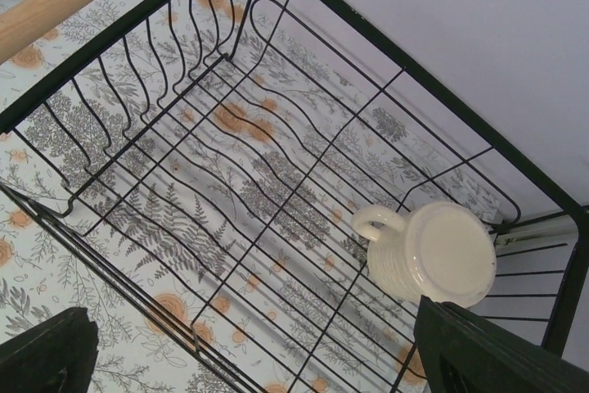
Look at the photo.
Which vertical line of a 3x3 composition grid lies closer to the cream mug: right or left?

right

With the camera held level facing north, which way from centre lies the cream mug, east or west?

east

